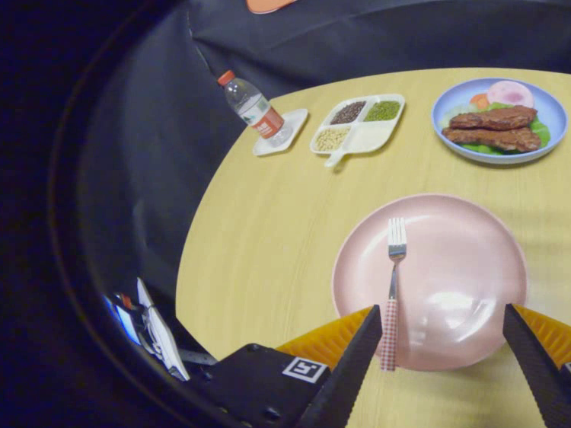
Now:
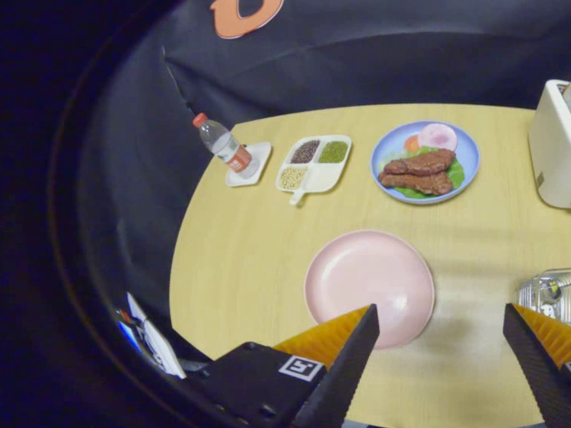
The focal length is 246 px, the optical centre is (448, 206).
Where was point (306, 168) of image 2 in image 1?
[348, 128]
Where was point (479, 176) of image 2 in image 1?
[568, 135]
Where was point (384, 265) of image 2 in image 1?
[452, 242]
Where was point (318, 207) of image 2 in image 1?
[361, 171]
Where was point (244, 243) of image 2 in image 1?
[264, 216]
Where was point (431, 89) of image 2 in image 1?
[490, 56]
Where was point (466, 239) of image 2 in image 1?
[561, 209]
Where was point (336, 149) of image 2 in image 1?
[386, 108]
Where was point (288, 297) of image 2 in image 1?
[309, 284]
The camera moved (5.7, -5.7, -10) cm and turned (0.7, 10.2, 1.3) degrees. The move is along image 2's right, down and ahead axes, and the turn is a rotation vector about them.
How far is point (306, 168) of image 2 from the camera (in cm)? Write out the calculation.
In image 1: (348, 128)
Lens distortion: too large to triangulate
Depth: about 44.6 cm
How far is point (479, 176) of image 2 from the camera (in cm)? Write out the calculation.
In image 1: (568, 135)
Lens distortion: too large to triangulate
Depth: about 46.9 cm
